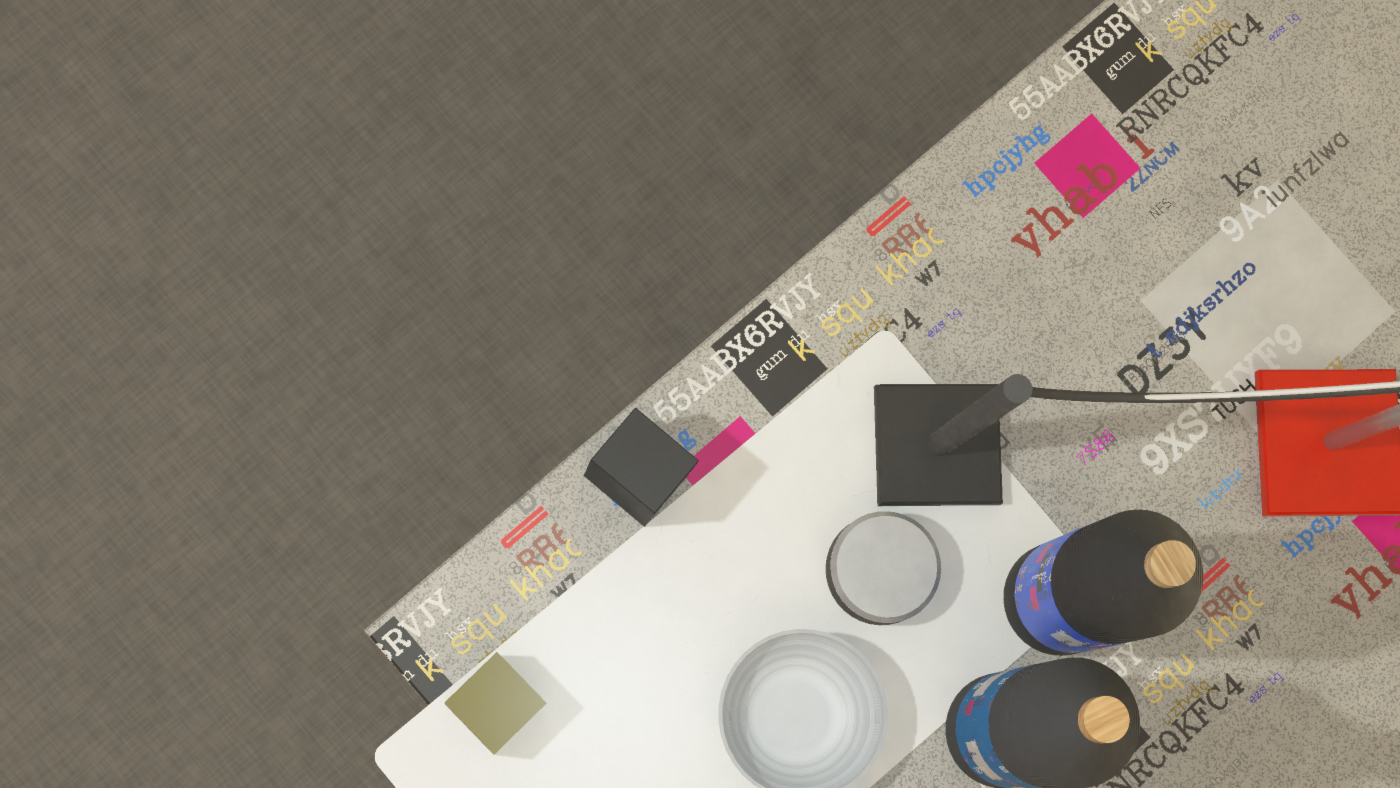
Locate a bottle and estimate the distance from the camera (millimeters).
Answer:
(1044, 726), 1658 millimeters

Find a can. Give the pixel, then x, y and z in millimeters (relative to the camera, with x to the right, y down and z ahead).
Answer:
[883,568], at (139, 132, 1892)

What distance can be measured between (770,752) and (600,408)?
76.5 centimetres

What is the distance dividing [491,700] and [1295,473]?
65.2 cm

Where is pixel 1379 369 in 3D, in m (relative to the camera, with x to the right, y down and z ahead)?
(0.538, -0.019, 1.978)

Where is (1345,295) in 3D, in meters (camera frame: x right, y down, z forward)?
(0.516, -0.079, 2.000)

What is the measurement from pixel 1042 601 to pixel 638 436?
31.7cm

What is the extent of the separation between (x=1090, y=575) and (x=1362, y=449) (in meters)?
0.381

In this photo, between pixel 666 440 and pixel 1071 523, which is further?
pixel 1071 523

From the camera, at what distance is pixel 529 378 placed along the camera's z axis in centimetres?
259.4

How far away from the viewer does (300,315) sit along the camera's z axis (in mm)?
2581

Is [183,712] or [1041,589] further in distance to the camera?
[183,712]

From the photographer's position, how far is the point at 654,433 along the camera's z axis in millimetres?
1829

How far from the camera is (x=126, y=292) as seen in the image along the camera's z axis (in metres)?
2.567

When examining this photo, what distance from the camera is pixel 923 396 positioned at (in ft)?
6.352

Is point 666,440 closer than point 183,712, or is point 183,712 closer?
point 666,440

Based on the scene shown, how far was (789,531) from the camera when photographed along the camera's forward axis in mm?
1925

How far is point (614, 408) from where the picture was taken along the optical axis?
8.523 ft

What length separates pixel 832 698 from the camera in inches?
74.95
